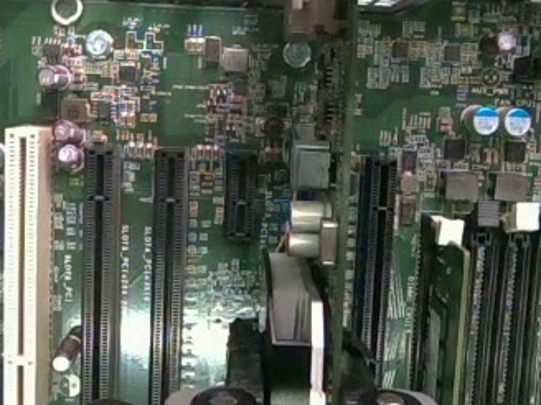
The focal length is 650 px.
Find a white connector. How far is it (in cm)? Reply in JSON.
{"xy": [28, 167], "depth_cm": 18.2}
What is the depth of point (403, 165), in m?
0.198
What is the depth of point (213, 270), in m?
0.198
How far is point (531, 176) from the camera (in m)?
0.199
